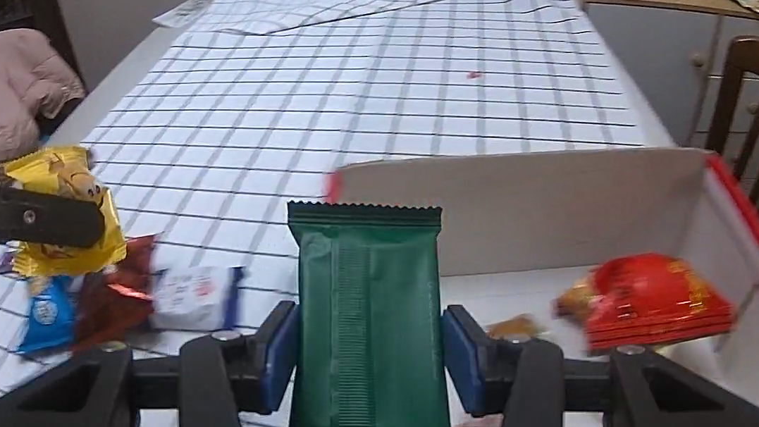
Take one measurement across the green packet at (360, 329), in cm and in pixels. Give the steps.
Real span ≈ 3.4 cm
Opposite edges: (301, 329), (439, 329)
Span in the image = 439 - 301 = 138 px
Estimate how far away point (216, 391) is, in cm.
7.6
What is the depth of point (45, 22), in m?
2.442
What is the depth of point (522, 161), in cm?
34.1
